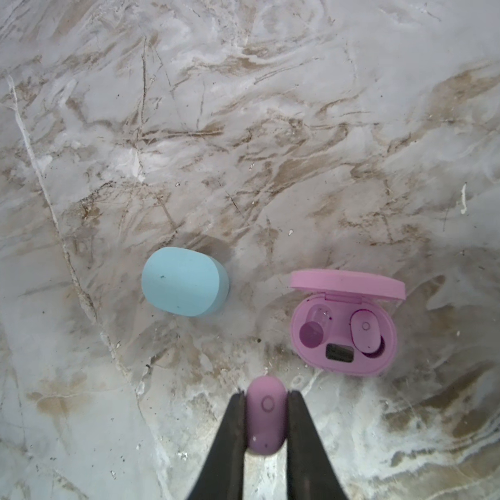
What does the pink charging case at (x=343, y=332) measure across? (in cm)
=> Approximately 5.7 cm.
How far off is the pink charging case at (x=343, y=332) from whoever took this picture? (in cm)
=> Around 16.2 cm.
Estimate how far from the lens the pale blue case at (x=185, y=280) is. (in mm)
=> Depth: 184 mm.
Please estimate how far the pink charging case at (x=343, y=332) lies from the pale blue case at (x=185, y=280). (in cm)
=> Close to 10.3 cm.
